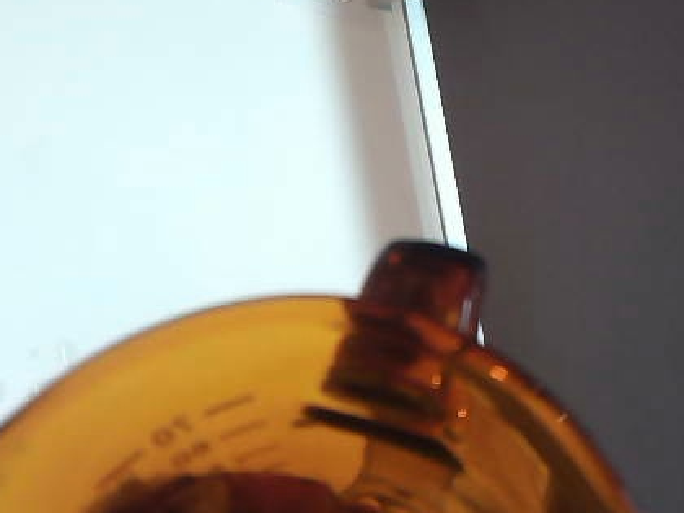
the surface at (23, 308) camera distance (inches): 10.8
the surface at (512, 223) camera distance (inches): 19.6
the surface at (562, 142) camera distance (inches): 18.4
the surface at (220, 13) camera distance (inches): 15.0
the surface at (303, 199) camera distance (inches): 16.4
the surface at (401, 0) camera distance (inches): 21.3
